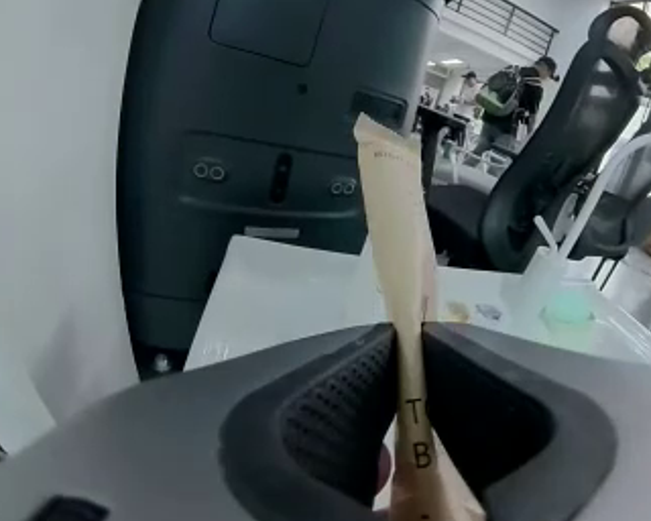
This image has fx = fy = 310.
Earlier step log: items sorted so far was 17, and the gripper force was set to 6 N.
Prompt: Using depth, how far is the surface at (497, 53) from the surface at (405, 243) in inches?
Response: 273.3

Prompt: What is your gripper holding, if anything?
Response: It is holding a slim beige paper packet with dark lettering on it.

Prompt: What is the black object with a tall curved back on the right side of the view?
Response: It is an office chair.

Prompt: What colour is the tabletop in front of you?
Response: The tabletop is white.

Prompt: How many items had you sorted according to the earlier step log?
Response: The log says 17 items had been sorted.

